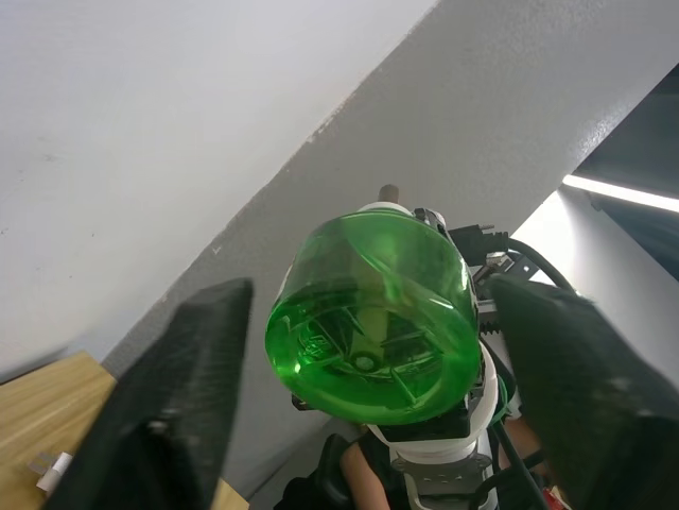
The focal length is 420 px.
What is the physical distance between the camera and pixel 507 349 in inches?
3.47

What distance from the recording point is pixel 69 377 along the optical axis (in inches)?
20.03

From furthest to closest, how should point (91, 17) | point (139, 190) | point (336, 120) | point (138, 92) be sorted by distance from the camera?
point (336, 120) > point (139, 190) > point (138, 92) > point (91, 17)

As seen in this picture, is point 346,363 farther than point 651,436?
Yes

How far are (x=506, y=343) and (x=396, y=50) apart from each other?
0.75 meters

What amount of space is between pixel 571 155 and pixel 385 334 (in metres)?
0.88

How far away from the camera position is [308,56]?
0.50m

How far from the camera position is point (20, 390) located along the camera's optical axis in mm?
443

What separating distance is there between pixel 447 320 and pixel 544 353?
0.062ft

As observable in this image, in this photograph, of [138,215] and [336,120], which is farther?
[336,120]

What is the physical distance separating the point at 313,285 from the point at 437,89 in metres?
0.76

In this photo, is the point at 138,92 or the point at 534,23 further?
the point at 534,23

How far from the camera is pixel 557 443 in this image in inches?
2.77

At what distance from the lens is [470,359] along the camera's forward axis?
91 mm

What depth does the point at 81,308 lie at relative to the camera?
508mm

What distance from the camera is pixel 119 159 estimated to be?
33.9cm

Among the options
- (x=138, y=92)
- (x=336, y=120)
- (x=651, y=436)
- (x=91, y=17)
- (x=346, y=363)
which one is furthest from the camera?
(x=336, y=120)

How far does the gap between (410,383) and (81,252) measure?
399 millimetres

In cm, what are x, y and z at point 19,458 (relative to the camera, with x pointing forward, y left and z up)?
(38.7, 29.3, -18.6)

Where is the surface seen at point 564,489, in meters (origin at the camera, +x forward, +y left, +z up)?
(0.069, -0.037, -0.039)

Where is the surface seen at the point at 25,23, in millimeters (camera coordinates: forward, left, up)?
(196, 146, 107)

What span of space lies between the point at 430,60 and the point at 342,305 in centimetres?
76.6

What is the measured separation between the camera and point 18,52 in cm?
20.3
